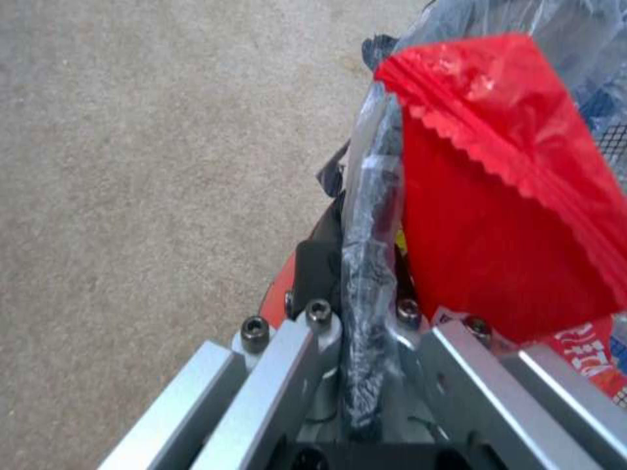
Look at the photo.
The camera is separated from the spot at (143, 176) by 0.408 metres.
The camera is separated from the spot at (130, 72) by 0.464 metres.
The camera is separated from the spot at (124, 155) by 0.411 metres.
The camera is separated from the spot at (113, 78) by 0.451 metres.
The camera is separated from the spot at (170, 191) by 0.412 metres.
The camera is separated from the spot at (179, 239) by 0.391 metres.
